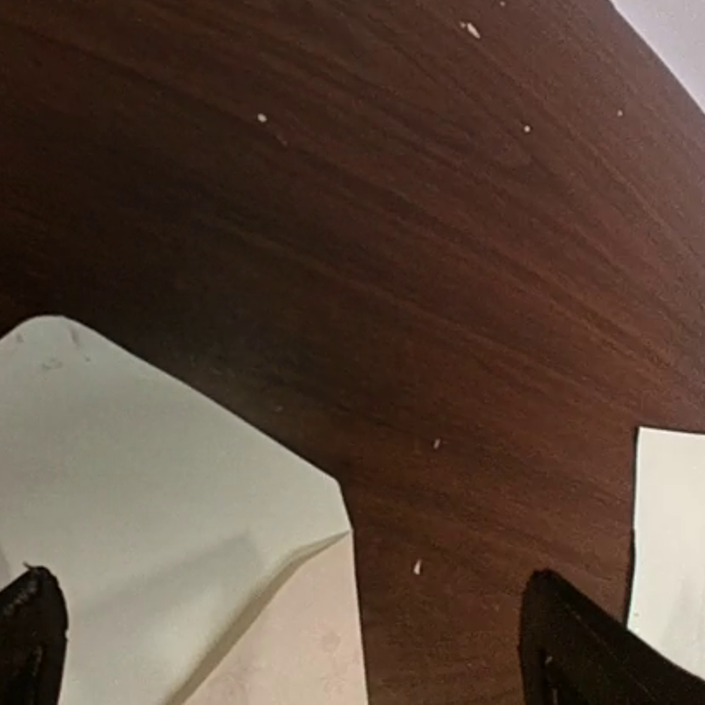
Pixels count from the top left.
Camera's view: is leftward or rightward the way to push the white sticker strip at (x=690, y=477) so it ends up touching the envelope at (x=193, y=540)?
leftward
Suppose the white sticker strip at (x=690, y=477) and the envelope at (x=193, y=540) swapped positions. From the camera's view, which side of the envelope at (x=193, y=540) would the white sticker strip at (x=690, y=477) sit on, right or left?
left
